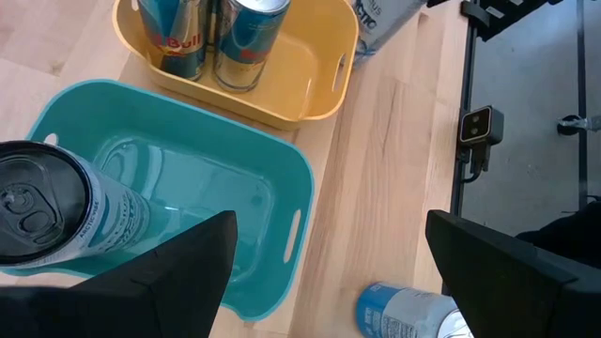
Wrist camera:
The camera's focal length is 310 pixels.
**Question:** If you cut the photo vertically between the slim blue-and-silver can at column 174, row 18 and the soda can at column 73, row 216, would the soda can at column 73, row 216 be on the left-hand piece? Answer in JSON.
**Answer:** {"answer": "yes"}

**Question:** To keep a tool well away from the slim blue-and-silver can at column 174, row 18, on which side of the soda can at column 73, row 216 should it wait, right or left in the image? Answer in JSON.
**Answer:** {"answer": "left"}

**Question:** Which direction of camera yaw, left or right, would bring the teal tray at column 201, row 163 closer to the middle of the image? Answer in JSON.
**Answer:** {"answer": "left"}

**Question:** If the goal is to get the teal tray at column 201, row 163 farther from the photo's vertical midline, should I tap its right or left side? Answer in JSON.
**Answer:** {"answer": "right"}

